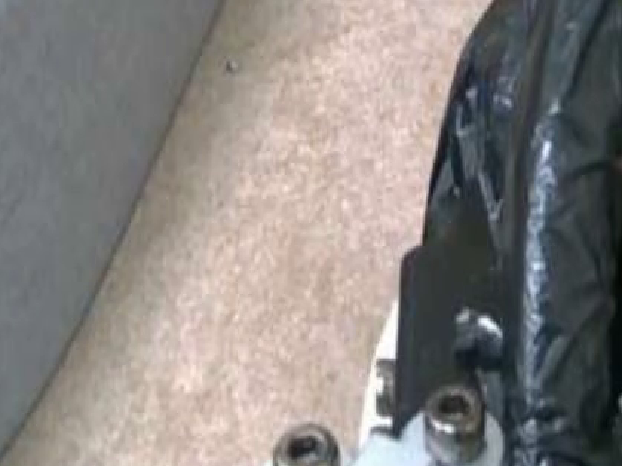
Input: Am I right that pixel [340, 66] is closer to the camera than pixel [272, 402], or not?
Output: nope
Input: Pixel [107, 115] — depth?
Output: approximately 21.7 inches
Input: what is distance between pixel [294, 316] and pixel [272, 402]
Output: approximately 1.9 inches
